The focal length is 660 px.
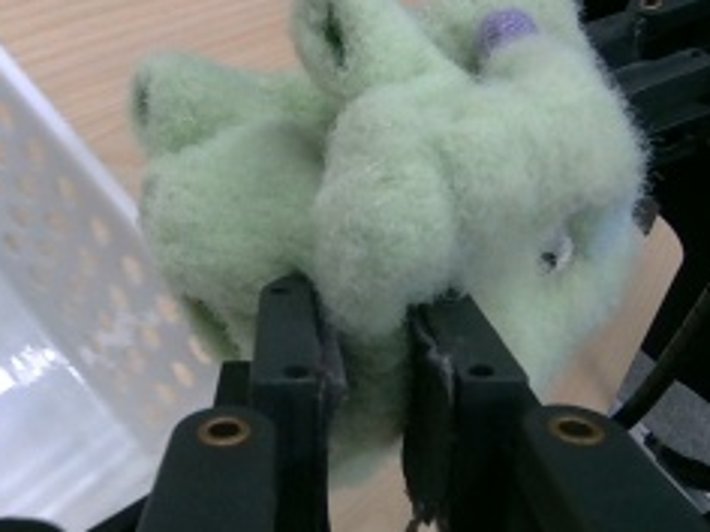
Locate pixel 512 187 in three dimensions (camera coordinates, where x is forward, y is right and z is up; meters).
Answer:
(0.086, 0.020, 0.010)

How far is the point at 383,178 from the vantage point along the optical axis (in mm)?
80

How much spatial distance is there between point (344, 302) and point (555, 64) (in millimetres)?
46

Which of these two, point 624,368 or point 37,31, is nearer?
point 37,31

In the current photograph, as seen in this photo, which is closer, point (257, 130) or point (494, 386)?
point (494, 386)

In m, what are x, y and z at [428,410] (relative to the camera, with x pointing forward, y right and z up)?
(0.080, 0.009, -0.018)

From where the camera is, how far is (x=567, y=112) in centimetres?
9.1

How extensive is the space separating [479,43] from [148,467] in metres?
0.179

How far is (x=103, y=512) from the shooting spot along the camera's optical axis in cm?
20.5

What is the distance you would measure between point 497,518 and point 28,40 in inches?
12.00

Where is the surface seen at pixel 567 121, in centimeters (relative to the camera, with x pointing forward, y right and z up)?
(9.1, 2.8, 1.9)

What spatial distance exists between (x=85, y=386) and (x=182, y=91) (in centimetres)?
15.3

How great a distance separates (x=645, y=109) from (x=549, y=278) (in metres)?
0.061

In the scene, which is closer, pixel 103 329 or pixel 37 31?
pixel 103 329

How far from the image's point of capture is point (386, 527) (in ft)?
0.839

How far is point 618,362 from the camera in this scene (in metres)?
0.387

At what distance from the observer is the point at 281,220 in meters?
0.098

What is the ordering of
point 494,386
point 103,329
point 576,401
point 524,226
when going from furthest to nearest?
point 576,401 > point 103,329 > point 524,226 > point 494,386

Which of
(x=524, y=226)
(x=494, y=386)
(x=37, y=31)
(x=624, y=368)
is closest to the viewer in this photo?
(x=494, y=386)

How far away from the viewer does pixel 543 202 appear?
0.300 feet

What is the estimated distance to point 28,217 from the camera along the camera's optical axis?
0.200 metres

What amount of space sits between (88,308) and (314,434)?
0.152 m

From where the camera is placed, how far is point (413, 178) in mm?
80
